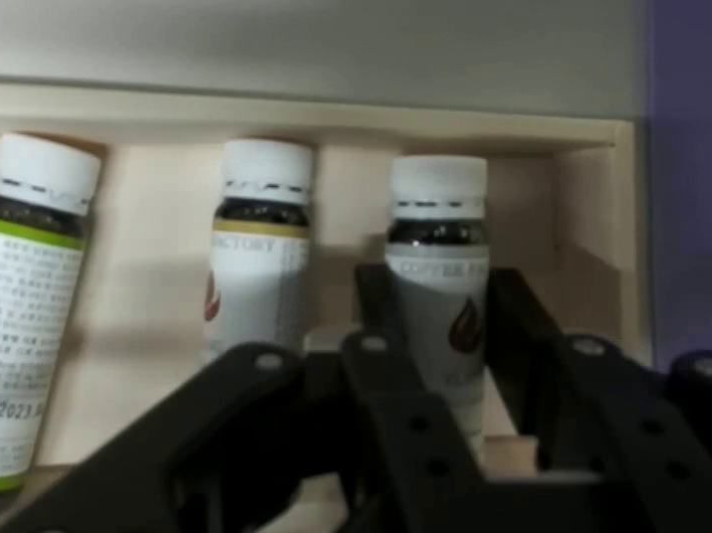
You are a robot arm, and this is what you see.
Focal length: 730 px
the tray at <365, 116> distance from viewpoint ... 173 millimetres
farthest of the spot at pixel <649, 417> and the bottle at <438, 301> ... the bottle at <438, 301>
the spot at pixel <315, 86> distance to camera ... 190 millimetres
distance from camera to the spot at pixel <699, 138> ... 226 millimetres
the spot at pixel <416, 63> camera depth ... 198 millimetres
